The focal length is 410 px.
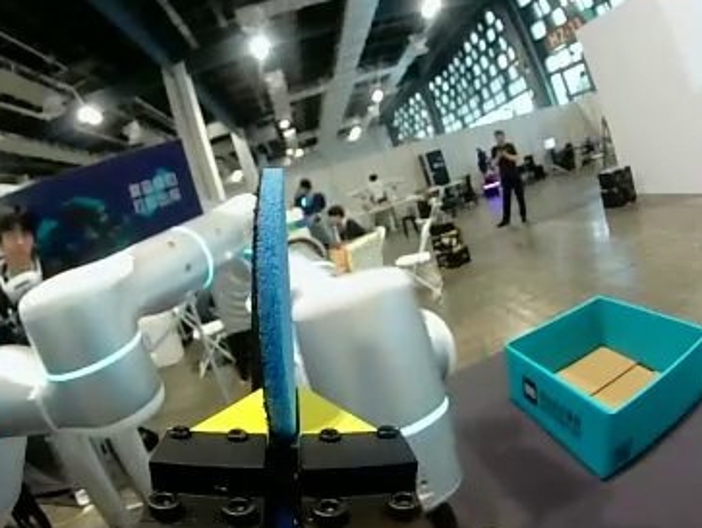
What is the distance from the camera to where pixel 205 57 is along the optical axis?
5530 mm

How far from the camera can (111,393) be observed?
0.352m

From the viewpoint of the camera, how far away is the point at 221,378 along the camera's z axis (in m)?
3.382

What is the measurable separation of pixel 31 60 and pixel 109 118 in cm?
203.9

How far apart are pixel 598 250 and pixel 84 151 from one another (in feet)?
25.571

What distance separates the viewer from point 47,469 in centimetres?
187.4

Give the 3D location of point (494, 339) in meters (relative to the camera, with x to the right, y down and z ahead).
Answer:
(1.061, 0.554, 2.840)

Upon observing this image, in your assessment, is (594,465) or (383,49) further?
(383,49)

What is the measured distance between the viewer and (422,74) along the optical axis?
24.192ft

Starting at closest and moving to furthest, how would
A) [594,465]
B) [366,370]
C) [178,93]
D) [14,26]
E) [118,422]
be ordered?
[366,370] → [118,422] → [594,465] → [14,26] → [178,93]

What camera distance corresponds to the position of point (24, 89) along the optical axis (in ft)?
13.052

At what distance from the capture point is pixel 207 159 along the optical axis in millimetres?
5576

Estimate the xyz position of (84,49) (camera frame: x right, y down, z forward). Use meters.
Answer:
(-3.699, -3.070, 4.279)

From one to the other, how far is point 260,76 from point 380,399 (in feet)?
24.079

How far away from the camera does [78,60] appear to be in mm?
4439

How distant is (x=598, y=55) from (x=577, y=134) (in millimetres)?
2255

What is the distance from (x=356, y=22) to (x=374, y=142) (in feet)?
7.174

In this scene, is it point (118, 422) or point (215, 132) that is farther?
point (215, 132)

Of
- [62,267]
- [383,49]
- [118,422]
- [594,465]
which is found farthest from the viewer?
[383,49]

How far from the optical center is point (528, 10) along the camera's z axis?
20.522 feet

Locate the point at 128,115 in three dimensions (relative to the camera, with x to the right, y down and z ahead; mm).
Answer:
(-3797, -2589, 5961)

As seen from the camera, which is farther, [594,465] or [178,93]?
[178,93]

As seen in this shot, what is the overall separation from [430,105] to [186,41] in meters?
4.578
